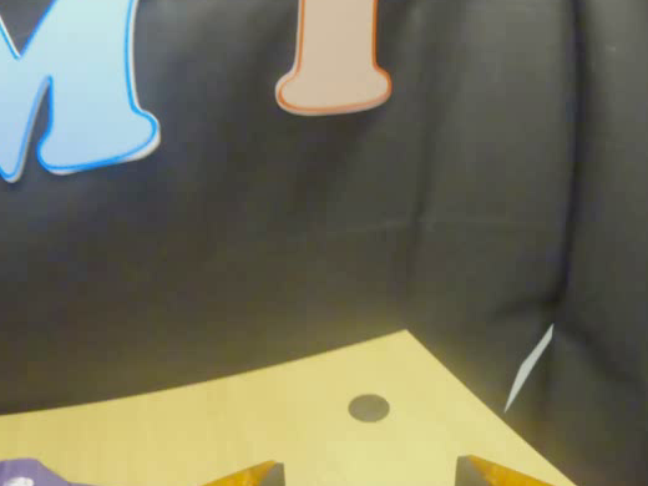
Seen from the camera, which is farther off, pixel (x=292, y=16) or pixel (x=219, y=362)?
Of the two, pixel (x=292, y=16) and pixel (x=219, y=362), the farther is pixel (x=219, y=362).
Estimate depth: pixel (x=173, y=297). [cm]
Seen from the camera, pixel (x=173, y=297) lies at a depth of 53.1 cm.
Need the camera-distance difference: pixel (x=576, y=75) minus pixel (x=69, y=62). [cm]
From the camera, pixel (x=576, y=75) is more distant than pixel (x=69, y=62) by 15.4 cm.
